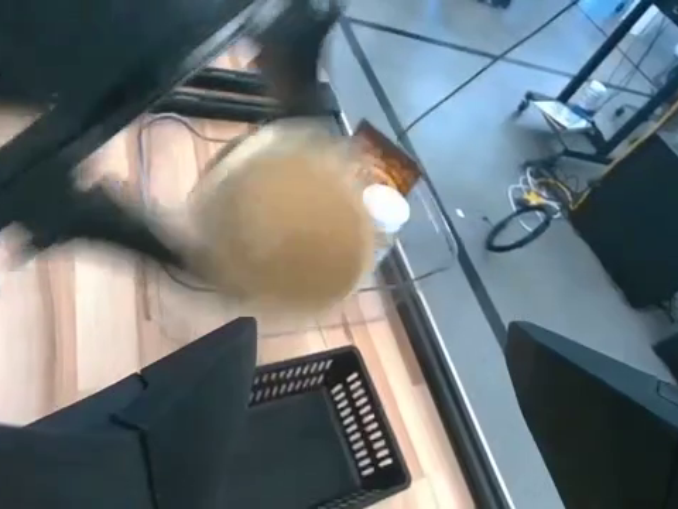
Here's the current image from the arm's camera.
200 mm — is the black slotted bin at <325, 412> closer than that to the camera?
No.
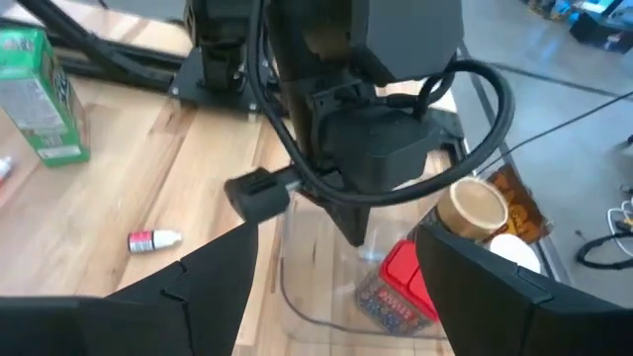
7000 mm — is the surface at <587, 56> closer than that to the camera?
Yes.
